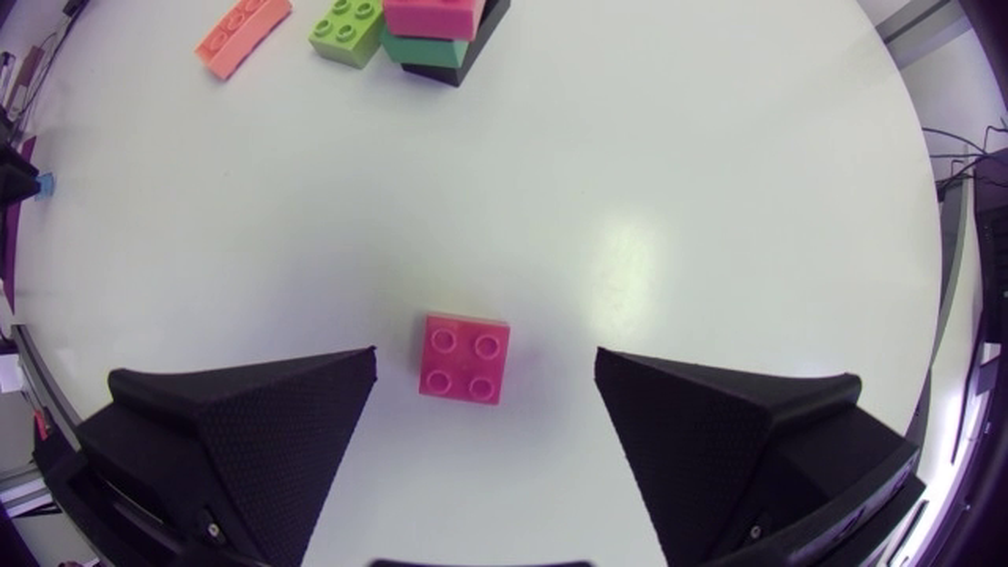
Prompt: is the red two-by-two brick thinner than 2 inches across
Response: yes

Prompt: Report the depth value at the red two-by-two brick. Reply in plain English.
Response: Roughly 5.0 inches from the viewpoint.

